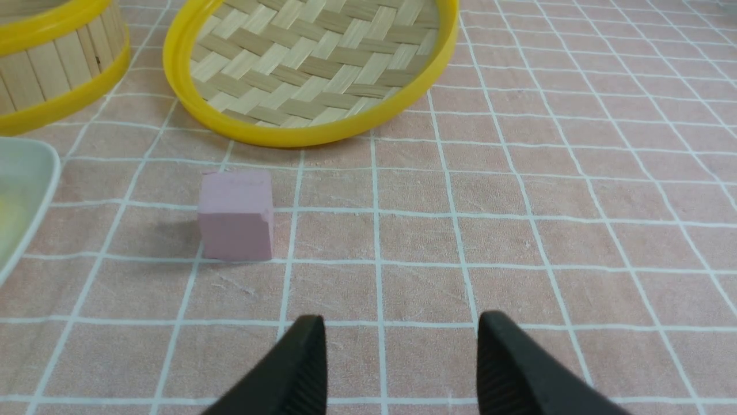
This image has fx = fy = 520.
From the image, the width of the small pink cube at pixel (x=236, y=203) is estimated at 37 mm.
